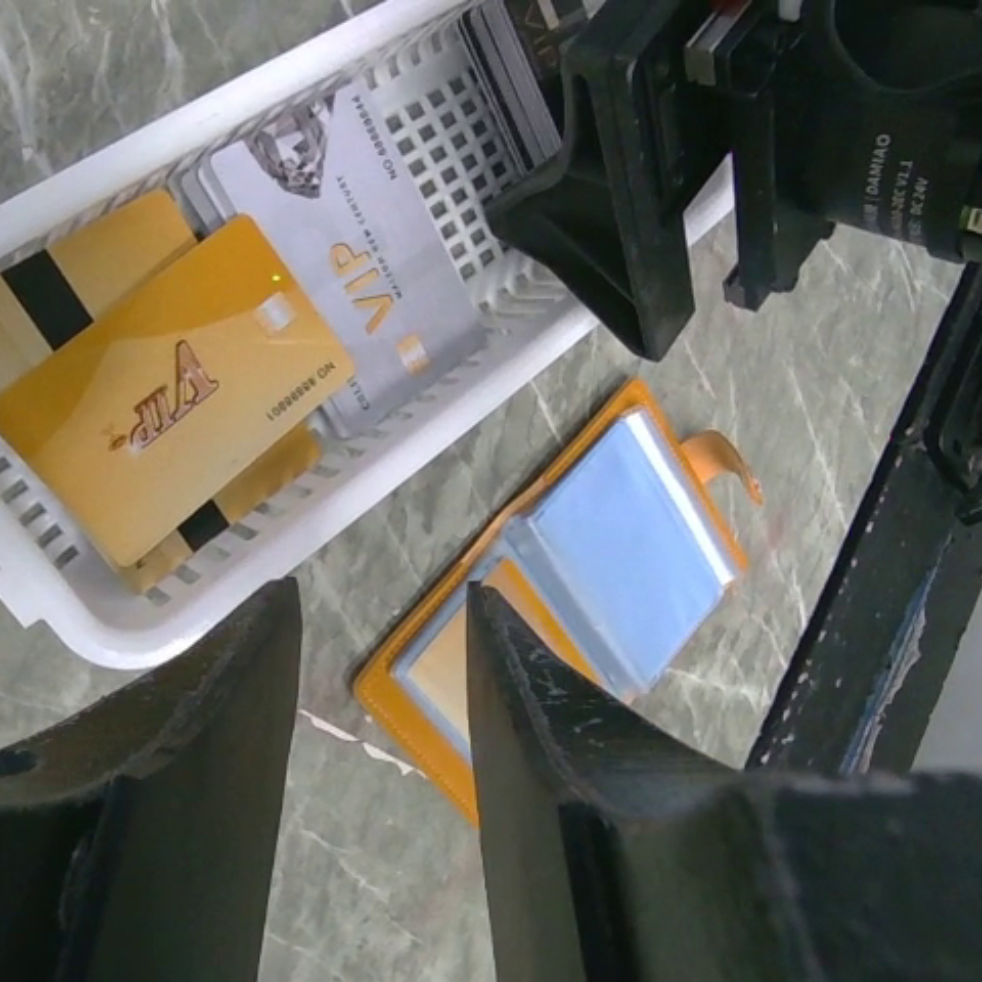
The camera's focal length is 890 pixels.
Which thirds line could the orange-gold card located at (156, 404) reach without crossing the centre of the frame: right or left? left
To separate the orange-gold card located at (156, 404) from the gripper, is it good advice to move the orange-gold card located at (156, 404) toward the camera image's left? yes
